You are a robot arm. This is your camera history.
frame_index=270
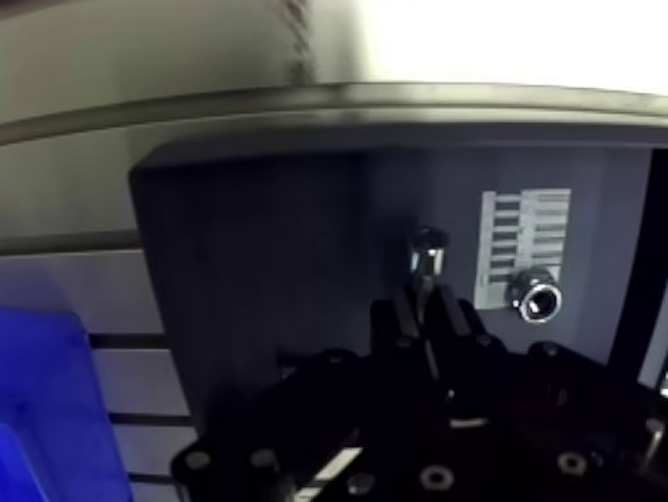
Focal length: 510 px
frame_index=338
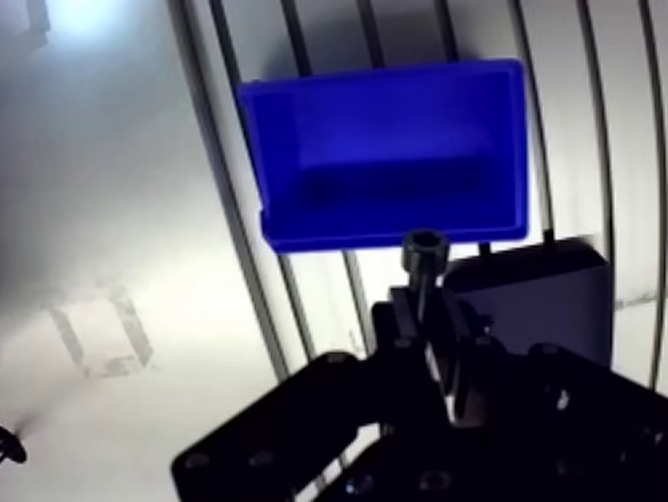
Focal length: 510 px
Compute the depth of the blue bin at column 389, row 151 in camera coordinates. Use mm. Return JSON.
{"answer_mm": 345}
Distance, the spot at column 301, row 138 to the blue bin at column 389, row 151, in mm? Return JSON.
{"answer_mm": 60}
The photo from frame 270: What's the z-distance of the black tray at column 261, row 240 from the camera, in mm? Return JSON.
{"answer_mm": 186}
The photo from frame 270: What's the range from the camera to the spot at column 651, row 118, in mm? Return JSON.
{"answer_mm": 173}
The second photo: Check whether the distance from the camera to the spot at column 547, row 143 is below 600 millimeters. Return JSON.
{"answer": true}
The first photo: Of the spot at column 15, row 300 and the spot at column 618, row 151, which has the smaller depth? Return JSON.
{"answer": "spot at column 618, row 151"}
